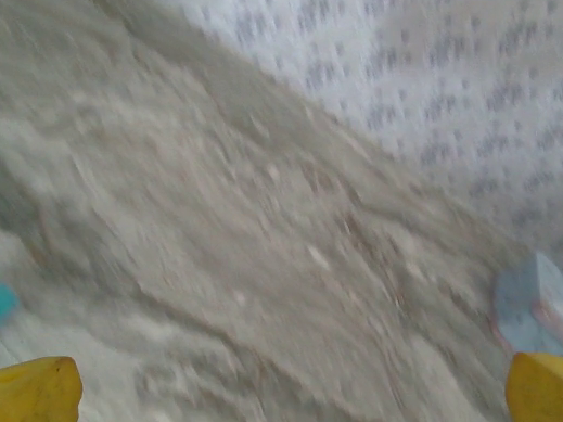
Who is nearer to the camera, the surface at (32, 276) or the surface at (50, 93)?
surface at (32, 276)
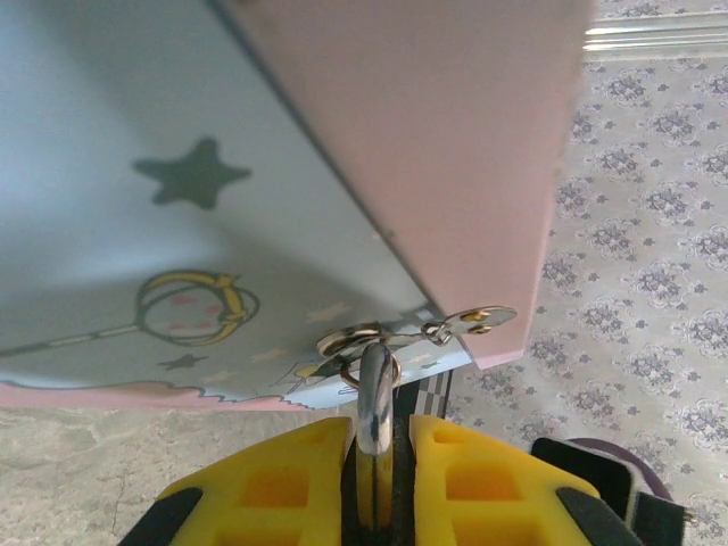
Who is nearer to the camera, the surface at (162, 433) or the surface at (691, 56)?
surface at (162, 433)
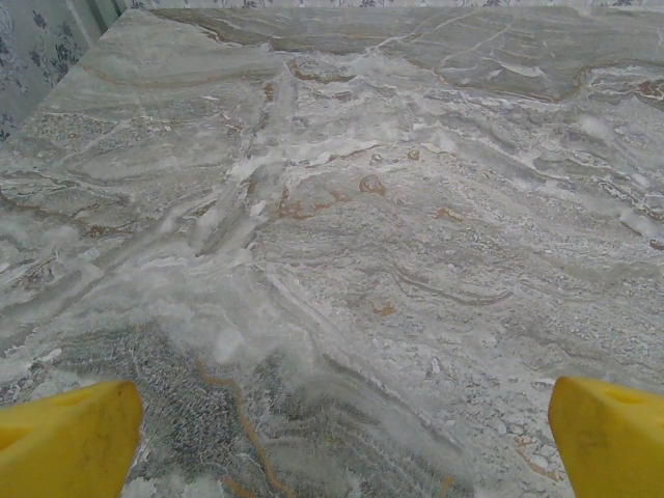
Who is nearer to the camera, the surface at (496, 301) or the surface at (268, 93)?
surface at (496, 301)
